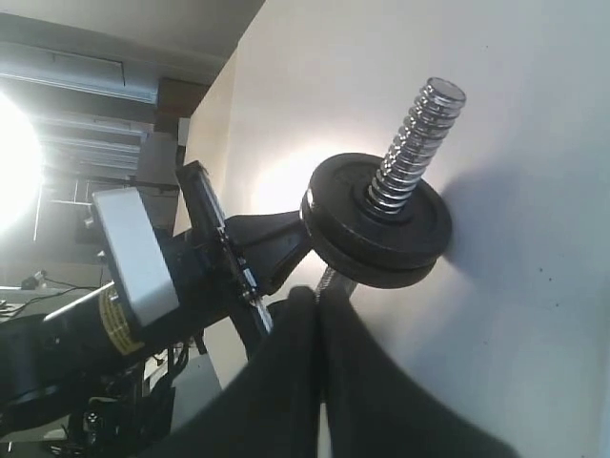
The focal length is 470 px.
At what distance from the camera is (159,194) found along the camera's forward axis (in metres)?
2.427

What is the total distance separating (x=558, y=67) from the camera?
0.778ft

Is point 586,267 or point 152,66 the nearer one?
point 586,267

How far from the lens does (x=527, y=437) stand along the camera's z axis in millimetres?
224

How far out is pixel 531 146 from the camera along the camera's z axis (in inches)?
9.71

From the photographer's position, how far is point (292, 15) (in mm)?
707

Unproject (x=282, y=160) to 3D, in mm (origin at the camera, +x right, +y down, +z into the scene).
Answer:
(-30, -67, 650)

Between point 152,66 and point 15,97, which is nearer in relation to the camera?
point 152,66

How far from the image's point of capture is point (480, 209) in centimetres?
27.4

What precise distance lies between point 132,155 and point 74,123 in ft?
1.846

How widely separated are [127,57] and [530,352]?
8.472 feet

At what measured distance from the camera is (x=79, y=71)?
2.690 meters

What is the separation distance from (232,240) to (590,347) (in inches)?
8.10

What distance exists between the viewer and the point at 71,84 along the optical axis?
2886 mm

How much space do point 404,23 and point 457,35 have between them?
0.264 feet

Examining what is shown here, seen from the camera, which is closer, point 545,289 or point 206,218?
point 545,289

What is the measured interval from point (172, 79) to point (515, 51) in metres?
2.580

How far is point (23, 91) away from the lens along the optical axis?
3097 millimetres

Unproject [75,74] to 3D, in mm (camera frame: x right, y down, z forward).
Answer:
(-1328, -781, 2758)

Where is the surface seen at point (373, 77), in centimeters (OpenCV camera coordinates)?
(6.2, -11.9, 42.7)

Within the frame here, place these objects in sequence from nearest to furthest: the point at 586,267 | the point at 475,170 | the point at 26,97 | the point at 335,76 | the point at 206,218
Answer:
1. the point at 586,267
2. the point at 475,170
3. the point at 206,218
4. the point at 335,76
5. the point at 26,97

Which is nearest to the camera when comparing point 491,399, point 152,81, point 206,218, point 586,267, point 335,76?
point 586,267

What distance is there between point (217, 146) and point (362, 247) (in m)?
0.961
